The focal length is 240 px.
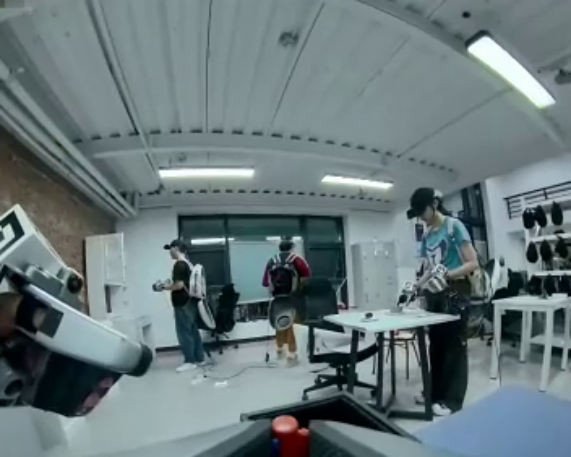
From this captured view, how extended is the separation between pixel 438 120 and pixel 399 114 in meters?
0.518

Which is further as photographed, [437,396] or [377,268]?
[377,268]

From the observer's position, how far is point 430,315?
1366mm

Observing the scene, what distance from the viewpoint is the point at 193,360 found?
9.377 feet

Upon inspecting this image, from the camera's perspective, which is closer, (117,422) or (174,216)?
(117,422)

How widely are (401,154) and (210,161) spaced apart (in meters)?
2.757

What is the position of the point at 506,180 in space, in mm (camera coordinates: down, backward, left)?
(-1683, -5484, -5952)

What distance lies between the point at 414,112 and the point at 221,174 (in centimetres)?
235.9

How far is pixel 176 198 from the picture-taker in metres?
4.215

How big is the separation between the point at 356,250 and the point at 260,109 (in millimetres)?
3231

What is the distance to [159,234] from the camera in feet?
13.321

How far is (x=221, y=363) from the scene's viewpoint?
297.7 cm

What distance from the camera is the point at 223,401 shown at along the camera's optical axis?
1.819 meters

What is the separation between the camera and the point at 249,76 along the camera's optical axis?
7.043 ft

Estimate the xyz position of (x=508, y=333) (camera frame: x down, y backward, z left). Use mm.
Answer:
(1208, -2356, -3016)

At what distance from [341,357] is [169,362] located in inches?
108.58

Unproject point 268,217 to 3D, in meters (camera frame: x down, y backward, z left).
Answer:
(-0.203, -4.662, 0.317)

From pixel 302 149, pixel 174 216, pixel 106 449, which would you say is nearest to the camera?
pixel 106 449

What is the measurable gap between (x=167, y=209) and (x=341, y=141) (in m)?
3.019

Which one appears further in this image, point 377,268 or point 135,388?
point 377,268

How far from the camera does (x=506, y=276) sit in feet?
7.804

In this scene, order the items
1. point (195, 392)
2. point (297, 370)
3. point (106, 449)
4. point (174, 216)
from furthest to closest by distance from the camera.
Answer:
point (174, 216) > point (297, 370) > point (195, 392) > point (106, 449)

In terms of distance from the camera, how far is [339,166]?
3.874m
